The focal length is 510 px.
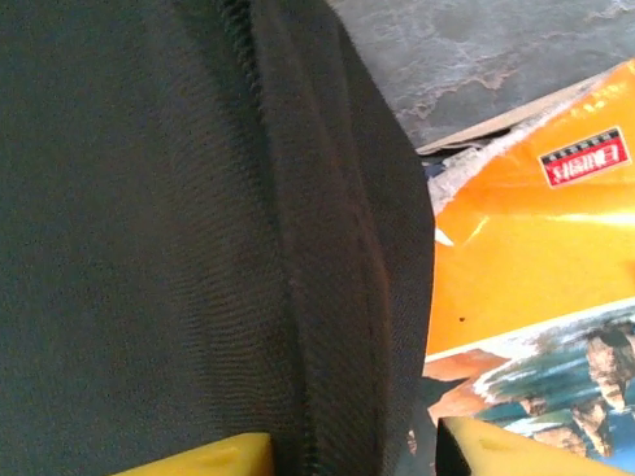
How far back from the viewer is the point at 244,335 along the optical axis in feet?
0.362

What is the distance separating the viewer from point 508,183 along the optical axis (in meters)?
0.142

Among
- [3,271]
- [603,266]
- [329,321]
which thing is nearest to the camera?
[329,321]

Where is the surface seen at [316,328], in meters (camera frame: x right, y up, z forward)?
(0.000, -0.015, 0.082)

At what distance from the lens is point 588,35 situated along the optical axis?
0.150 meters

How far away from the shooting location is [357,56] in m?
0.170

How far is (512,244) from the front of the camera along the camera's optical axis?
145mm

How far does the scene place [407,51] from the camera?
0.167 meters

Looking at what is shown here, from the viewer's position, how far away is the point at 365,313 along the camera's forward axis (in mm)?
85

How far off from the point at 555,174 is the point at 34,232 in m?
0.175

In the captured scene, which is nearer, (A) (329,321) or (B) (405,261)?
(A) (329,321)

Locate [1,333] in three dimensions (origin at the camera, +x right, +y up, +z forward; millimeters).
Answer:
(-117, -36, 195)

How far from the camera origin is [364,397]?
8.2 cm

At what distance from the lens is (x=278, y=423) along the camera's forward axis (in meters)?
0.097

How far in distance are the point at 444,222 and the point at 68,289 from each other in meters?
0.132

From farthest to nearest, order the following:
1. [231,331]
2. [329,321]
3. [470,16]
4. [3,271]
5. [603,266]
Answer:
[3,271] > [470,16] > [603,266] > [231,331] > [329,321]

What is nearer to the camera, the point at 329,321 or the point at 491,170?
the point at 329,321

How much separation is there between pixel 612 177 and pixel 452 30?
6.9 cm

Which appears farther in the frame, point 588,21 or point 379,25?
point 379,25

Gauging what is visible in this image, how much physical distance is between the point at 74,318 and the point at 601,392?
6.83 inches

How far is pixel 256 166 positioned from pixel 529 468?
6.5cm

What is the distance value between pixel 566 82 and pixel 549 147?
0.107 ft

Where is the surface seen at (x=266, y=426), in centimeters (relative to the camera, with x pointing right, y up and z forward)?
(-1.0, -3.8, 10.3)
